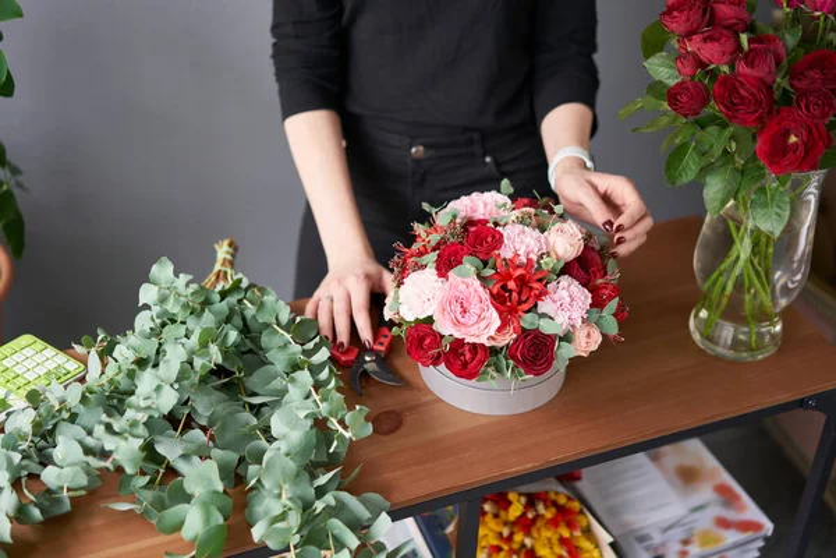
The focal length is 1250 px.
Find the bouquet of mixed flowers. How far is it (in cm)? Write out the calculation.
Location: (503, 289)
Edges: (395, 289), (617, 289)
Span in pixels = 617 − 395 = 222 px
True span ≈ 25.4 cm
Depth = focal length × true span / span in pixels = 1250 × 25.4 / 222 = 143.0 cm
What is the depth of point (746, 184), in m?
1.470
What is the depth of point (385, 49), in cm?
194.2
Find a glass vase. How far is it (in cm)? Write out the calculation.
Location: (753, 271)
Edges: (715, 355), (797, 175)
Span in pixels = √((797 − 715)² + (355 − 175)²) = 198 px
True span ≈ 25.3 cm
Depth = focal length × true span / span in pixels = 1250 × 25.3 / 198 = 159.7 cm
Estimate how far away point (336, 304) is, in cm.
164.5
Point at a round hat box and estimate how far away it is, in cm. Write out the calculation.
Location: (493, 391)
Edges: (424, 382), (556, 394)
Span in pixels = √((556 − 424)² + (394 − 382)²) = 133 px
True span ≈ 16.2 cm
Depth = focal length × true span / span in pixels = 1250 × 16.2 / 133 = 152.3 cm
